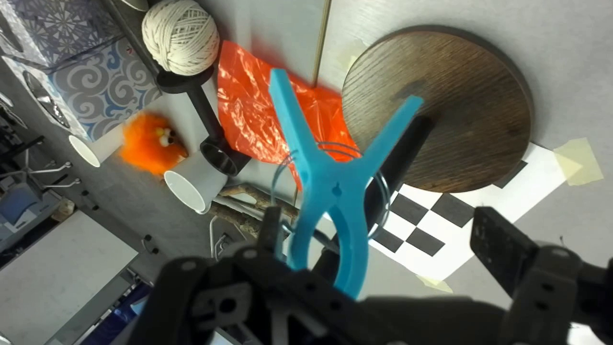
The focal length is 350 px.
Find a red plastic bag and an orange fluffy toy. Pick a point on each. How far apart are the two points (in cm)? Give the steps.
Red plastic bag: at (247, 115), depth ≈ 43.6 cm
Orange fluffy toy: at (152, 151), depth ≈ 60.5 cm
Gap across the image ≈ 19.6 cm
Depth gap = 60.5 - 43.6 = 16.9 cm
Total distance = sqrt(gap across the image^2 + depth gap^2) = sqrt(19.6^2 + 16.9^2) = 25.9 cm
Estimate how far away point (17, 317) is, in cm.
427.0
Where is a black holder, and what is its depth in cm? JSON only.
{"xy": [228, 161], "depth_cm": 52.8}
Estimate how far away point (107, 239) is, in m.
4.93
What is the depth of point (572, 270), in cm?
10.5
